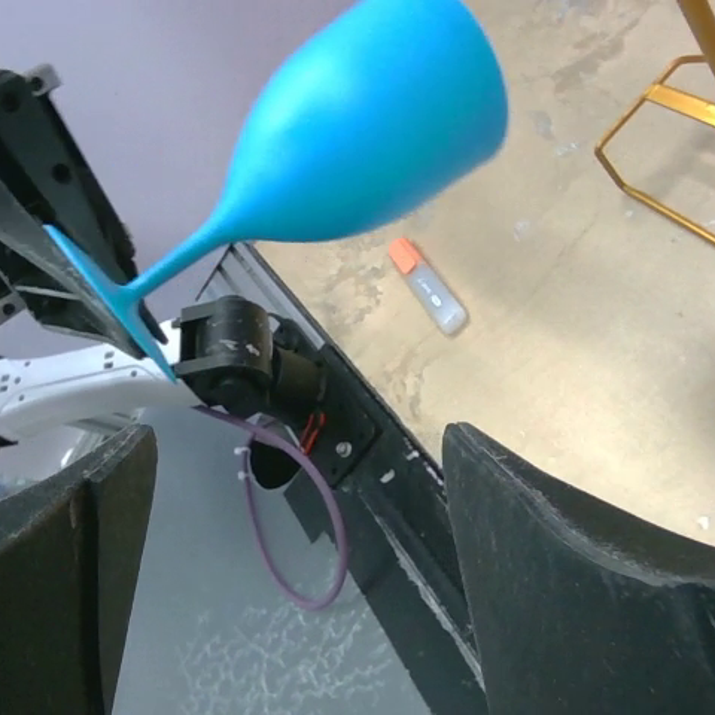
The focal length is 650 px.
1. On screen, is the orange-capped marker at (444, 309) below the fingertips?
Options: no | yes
no
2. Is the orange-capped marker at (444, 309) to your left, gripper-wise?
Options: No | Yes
No
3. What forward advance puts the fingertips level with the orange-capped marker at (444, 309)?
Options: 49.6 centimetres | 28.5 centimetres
28.5 centimetres
